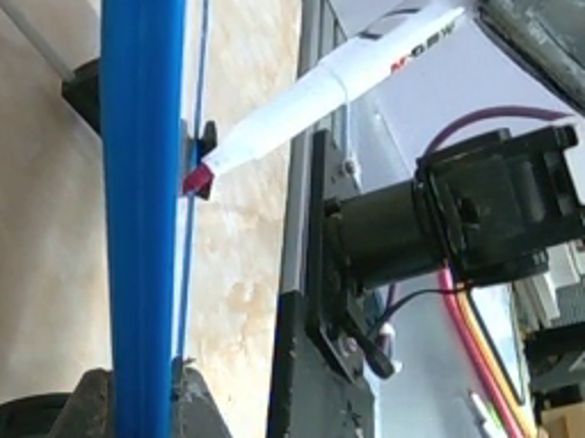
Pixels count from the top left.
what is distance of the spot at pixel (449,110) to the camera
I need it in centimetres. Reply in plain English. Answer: From the viewpoint of this photo, the spot at pixel (449,110) is 92.0 cm away.
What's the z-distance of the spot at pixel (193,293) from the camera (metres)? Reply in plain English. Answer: From the viewpoint of this photo, the spot at pixel (193,293) is 0.397 m away.
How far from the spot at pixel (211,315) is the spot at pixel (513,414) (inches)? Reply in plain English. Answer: The real-world distance between the spot at pixel (513,414) and the spot at pixel (211,315) is approximately 25.8 in.
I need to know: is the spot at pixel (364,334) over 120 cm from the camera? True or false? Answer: False.
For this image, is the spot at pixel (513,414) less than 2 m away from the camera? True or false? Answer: True.
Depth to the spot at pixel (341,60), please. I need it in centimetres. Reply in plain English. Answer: The depth of the spot at pixel (341,60) is 17.5 cm.
